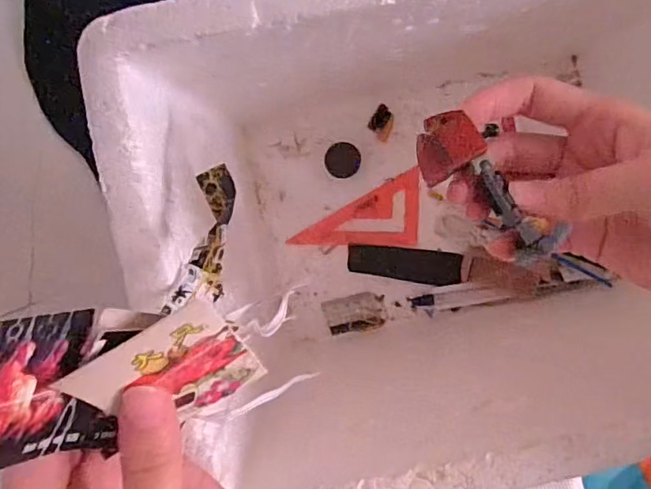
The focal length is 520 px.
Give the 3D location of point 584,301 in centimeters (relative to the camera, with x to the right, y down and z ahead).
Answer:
(20.1, 4.4, 39.4)

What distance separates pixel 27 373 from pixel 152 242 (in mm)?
87

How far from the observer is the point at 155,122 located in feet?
0.815

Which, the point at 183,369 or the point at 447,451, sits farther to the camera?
the point at 447,451

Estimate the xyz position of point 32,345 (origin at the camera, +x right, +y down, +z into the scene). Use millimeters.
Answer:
(-76, 26, 144)

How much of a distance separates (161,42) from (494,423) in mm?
233

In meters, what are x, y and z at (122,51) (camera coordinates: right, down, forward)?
(-0.083, -0.080, 0.218)

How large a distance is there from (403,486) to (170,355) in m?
0.129

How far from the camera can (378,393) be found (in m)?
0.322

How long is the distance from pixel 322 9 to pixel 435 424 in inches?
8.19

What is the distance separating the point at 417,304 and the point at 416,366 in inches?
4.19

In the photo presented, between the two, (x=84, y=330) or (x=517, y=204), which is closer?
(x=84, y=330)

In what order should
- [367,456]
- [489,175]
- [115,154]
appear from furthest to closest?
[367,456], [115,154], [489,175]

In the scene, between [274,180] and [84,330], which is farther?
[274,180]

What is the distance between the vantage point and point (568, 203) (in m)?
0.197

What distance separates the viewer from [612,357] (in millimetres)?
295

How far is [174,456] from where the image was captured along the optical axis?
0.174m

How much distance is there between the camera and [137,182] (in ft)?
0.734

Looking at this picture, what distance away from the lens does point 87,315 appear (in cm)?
15.3

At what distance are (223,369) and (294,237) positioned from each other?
0.273 meters

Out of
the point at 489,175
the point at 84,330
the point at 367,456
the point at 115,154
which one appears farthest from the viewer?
the point at 367,456

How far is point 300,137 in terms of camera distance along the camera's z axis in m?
0.444

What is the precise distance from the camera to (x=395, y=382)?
0.333 meters
